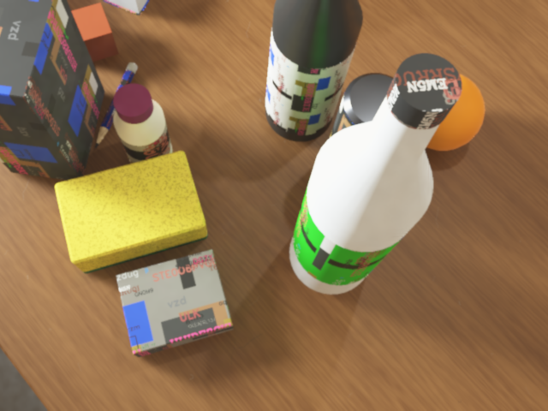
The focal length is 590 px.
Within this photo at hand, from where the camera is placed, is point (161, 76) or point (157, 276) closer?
point (157, 276)

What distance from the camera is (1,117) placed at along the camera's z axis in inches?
17.39

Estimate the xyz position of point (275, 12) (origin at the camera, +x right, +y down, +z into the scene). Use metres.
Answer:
(0.001, -0.145, 0.444)

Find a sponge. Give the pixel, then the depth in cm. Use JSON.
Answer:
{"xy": [130, 211], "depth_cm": 50.6}

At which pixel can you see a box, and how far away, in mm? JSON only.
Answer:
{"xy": [174, 303], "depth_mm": 495}

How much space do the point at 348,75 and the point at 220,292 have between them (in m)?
0.264

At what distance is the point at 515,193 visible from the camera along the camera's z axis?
57.6cm

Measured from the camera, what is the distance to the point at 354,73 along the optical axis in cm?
61.1

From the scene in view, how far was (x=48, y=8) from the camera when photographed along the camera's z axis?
431 millimetres

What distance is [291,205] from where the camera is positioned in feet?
1.835

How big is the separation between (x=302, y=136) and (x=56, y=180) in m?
0.235

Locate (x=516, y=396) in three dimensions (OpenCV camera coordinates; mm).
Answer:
(211, 166, 513)

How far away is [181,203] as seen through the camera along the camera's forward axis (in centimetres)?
51.1

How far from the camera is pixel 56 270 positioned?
527 mm

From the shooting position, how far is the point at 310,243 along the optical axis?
435 millimetres

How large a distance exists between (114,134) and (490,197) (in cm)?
36.9

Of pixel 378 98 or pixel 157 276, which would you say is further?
pixel 157 276

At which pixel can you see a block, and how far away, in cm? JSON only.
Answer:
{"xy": [95, 32], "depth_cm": 56.8}

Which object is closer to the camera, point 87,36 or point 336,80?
point 336,80

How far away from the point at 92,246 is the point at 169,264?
6.4cm
